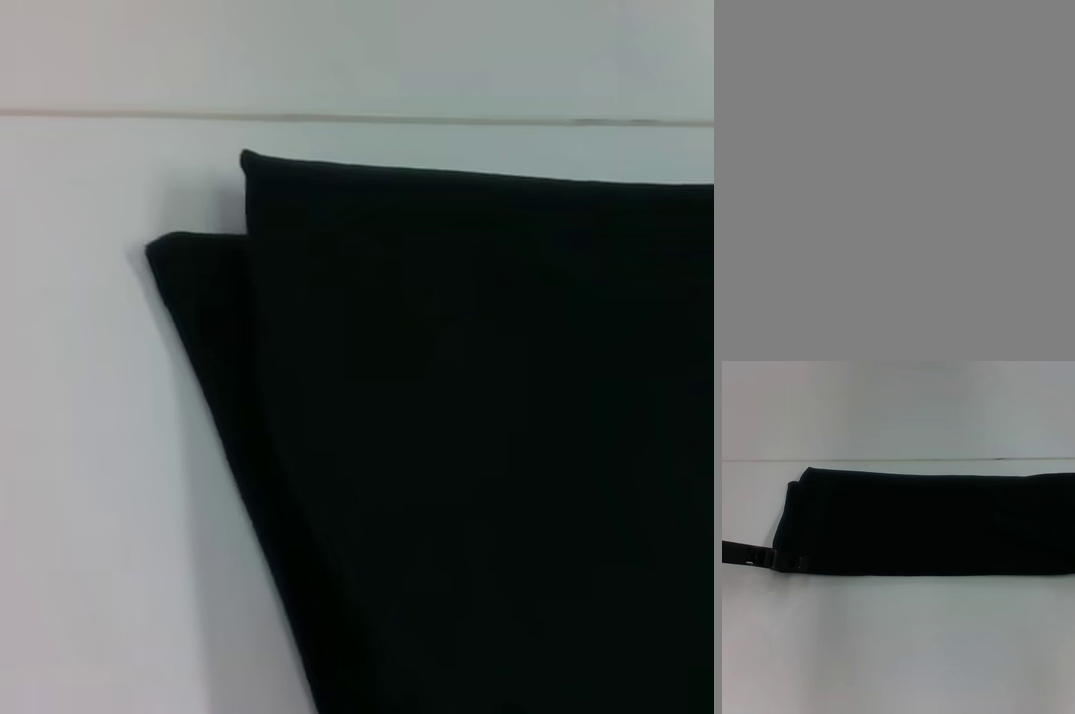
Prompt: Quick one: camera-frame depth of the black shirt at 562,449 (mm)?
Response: Approximately 267mm.

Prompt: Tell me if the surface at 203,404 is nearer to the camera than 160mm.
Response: no

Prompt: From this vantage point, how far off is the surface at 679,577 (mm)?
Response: It's 254mm away.

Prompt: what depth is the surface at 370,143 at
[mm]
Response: 331mm or so.

